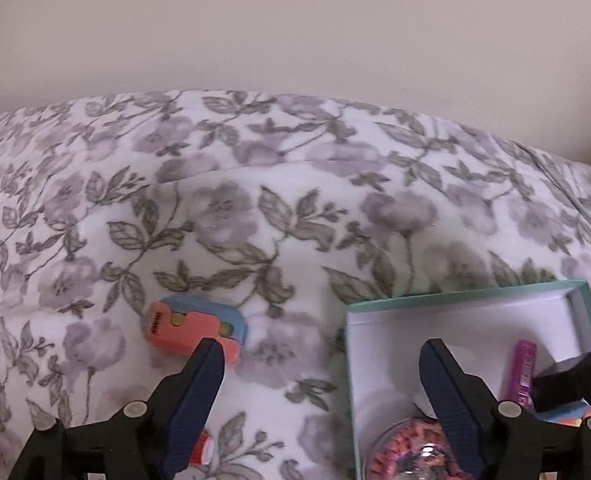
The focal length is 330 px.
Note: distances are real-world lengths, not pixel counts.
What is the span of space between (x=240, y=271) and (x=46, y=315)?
19.5 centimetres

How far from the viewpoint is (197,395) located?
3.08 inches

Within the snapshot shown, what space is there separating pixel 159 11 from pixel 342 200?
33.8 centimetres

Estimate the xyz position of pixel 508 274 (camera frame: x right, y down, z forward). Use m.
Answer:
(0.190, 0.029, 0.252)

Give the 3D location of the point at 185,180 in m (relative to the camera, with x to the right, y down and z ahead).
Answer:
(-0.108, -0.059, 0.311)

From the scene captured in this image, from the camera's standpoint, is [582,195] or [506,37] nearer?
[506,37]

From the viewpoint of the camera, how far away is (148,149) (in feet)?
1.12

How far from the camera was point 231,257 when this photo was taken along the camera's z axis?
0.877ft

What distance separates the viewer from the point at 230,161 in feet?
1.06

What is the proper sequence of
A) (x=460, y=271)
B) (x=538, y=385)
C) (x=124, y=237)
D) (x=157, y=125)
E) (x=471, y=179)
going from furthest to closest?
(x=157, y=125), (x=471, y=179), (x=124, y=237), (x=460, y=271), (x=538, y=385)

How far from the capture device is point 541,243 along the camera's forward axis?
0.876ft

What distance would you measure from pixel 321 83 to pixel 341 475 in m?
0.40

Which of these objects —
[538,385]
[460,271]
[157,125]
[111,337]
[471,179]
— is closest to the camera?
[538,385]

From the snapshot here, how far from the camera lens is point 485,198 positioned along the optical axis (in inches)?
11.59

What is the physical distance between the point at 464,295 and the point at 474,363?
55mm

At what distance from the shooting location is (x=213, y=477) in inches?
7.06

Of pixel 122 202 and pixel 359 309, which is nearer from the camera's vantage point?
pixel 359 309

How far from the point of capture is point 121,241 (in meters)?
0.28

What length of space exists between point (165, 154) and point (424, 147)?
0.923 ft

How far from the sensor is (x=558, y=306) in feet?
0.75

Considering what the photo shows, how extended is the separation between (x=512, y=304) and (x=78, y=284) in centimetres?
38.5

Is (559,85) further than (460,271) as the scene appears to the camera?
Yes

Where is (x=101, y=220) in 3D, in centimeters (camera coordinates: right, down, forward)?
(-19.6, -2.2, 29.3)
